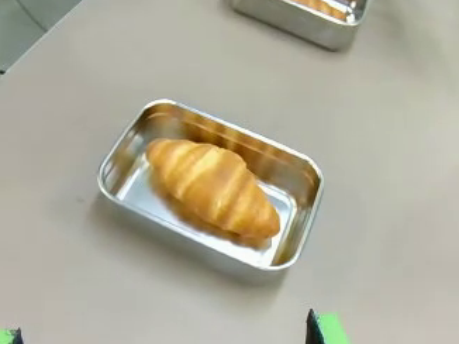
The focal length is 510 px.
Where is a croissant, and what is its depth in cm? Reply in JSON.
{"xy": [206, 176], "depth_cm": 45.8}
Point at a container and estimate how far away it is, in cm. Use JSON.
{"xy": [290, 179], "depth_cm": 48.1}
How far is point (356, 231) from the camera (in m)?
0.48
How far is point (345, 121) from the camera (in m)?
0.56
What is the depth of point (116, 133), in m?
0.53
